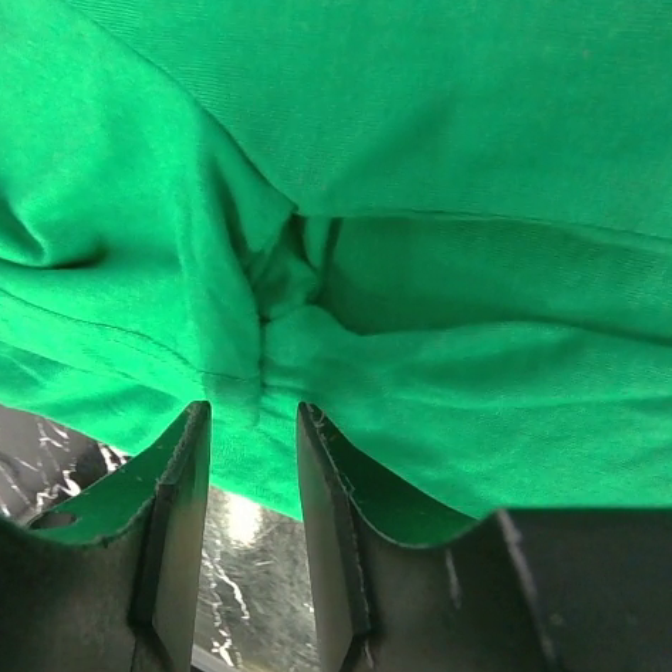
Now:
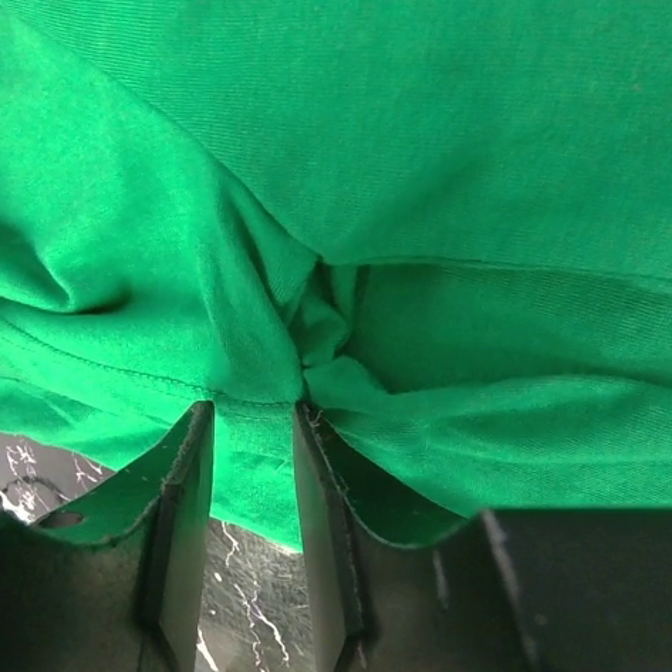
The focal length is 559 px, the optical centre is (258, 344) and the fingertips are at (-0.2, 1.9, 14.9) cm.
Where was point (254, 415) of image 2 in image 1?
[223, 370]
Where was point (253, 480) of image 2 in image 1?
[222, 436]
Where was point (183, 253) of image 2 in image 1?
[162, 208]
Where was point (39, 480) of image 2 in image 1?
[0, 448]
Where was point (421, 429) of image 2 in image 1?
[383, 379]
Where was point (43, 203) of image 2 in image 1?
[21, 157]
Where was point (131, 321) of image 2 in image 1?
[106, 274]
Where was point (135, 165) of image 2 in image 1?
[119, 117]
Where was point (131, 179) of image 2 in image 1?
[114, 131]
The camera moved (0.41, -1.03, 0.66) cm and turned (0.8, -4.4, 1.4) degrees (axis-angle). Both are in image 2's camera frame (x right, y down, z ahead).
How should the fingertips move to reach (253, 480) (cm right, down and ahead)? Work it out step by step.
Same point in image 1: (222, 436)
Lens distortion: small
With the camera's turn undone = (222, 436) rotated by (-0.8, 4.4, -1.4) degrees = (267, 444)
Parallax in y = 444 - 480 = -36 px
Pixels from centre = 444 - 344 = 100 px
Depth = (focal length * move down - pixels from centre * move ahead) / parallax = (559 * (-1.03) - 100 * 0.66) / (-36) = (-575.77 - 66) / (-36) = -641.77 / (-36) = 17.8 cm
Right of the camera = (x - centre x) * depth / focal length = (253 - 258) * 17.8 / 559 = -0.2 cm
Down from the camera = (y - centre y) * depth / focal length = (480 - 344) * 17.8 / 559 = 4.3 cm
Offset = (right, down, depth) - fingertips = (-0.2, 4.3, 17.8) - (-0.2, 1.9, 14.9) = (0.0, 2.4, 2.9) cm
If I closed now, would that point be between the fingertips? no
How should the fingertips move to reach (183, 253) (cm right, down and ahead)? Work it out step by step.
Same point in image 1: (162, 208)
Lens distortion: small
With the camera's turn undone = (162, 208) rotated by (-0.8, 4.4, -1.4) degrees = (203, 219)
Parallax in y = 219 - 253 = -34 px
Pixels from centre = 219 - 344 = -125 px
Depth = (focal length * move down - pixels from centre * move ahead) / parallax = (559 * (-1.03) - (-125) * 0.66) / (-34) = (-575.77 - (-82.5)) / (-34) = -493.27 / (-34) = 14.5 cm
Right of the camera = (x - centre x) * depth / focal length = (183 - 258) * 14.5 / 559 = -1.9 cm
Down from the camera = (y - centre y) * depth / focal length = (253 - 344) * 14.5 / 559 = -2.4 cm
Offset = (right, down, depth) - fingertips = (-1.9, -2.4, 14.5) - (-0.2, 1.9, 14.9) = (-1.7, -4.3, -0.4) cm
If I closed now, would that point be between the fingertips? no
